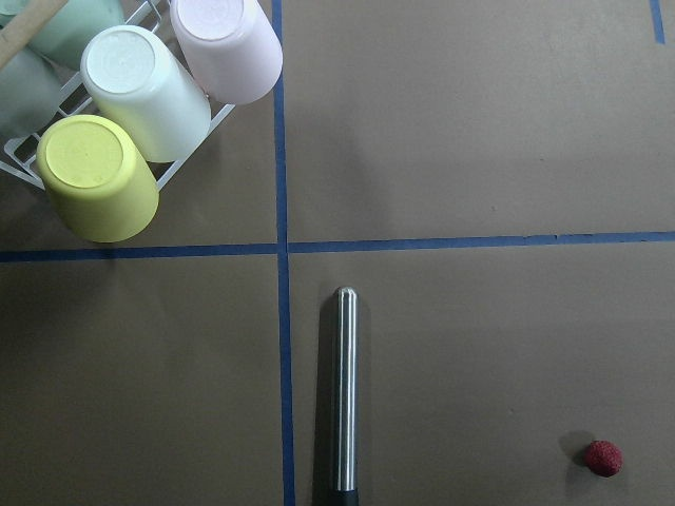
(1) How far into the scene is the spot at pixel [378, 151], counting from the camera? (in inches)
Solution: 18.8 inches
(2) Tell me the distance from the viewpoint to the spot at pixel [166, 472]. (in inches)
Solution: 16.8 inches
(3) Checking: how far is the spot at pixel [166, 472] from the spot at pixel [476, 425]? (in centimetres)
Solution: 27.9 centimetres
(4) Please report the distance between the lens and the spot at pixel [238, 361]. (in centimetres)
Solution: 44.4 centimetres
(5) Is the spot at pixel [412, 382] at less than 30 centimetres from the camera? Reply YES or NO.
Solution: NO
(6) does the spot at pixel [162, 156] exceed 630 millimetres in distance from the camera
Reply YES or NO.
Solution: NO
